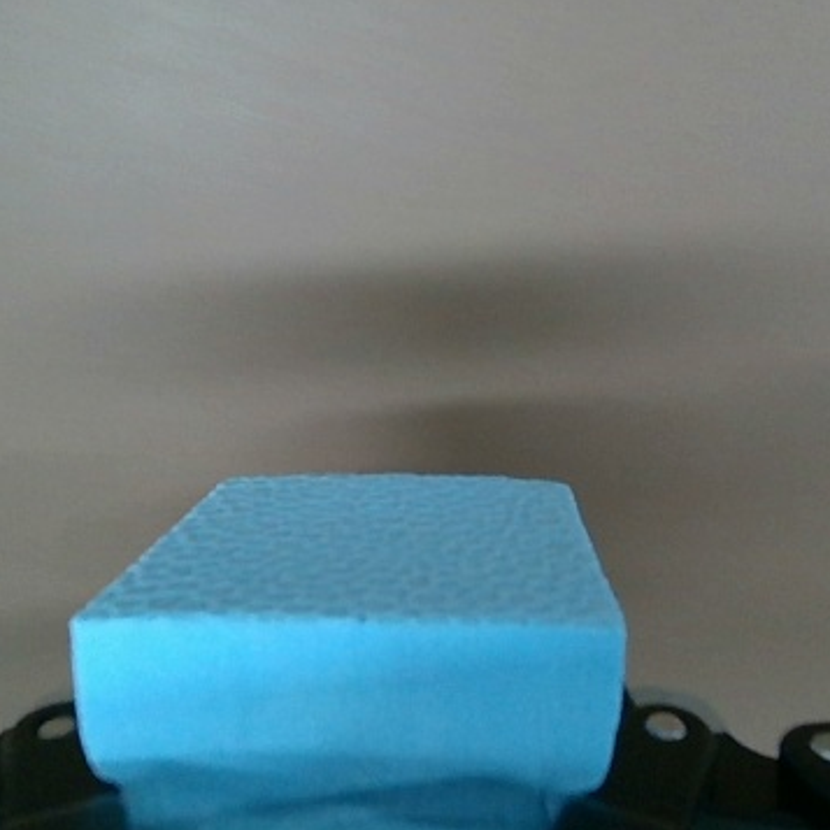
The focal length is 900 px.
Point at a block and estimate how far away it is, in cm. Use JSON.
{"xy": [328, 638], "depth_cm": 9.5}
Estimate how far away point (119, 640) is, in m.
0.095
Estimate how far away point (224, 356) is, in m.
0.268
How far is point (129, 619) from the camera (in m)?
0.095
